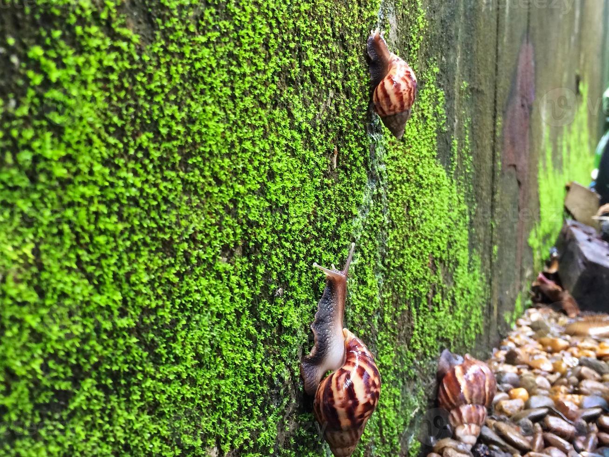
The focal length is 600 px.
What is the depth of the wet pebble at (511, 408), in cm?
48.6
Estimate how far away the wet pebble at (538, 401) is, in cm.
49.0
